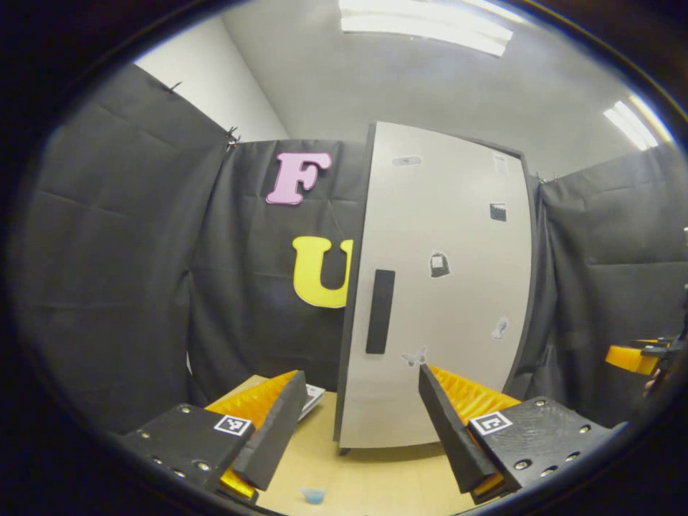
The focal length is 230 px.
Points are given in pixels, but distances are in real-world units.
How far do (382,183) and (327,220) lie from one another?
0.615 m

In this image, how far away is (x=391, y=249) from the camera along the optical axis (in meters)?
0.420

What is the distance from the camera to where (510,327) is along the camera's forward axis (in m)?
0.376

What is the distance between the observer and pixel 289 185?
3.585ft

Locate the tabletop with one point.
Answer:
(370, 480)

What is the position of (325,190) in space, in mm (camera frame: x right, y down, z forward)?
(-93, -375, 1075)

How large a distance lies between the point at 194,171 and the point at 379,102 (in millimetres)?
2016

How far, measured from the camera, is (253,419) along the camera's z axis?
7.9cm

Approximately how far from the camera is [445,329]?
39.2cm

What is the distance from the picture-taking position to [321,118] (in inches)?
90.65

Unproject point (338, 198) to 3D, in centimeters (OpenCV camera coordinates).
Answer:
(-2.9, -32.4, 105.9)

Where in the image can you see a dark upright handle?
[380, 311]

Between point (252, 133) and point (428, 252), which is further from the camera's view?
point (252, 133)

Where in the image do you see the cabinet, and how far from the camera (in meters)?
(438, 287), 0.405 meters

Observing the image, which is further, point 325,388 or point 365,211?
point 325,388

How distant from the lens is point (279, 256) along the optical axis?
1002 mm

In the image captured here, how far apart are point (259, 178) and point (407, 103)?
1868mm

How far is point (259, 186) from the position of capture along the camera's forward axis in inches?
42.75

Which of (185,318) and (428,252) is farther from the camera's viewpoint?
(185,318)

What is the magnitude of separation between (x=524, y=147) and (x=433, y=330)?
267.6 cm
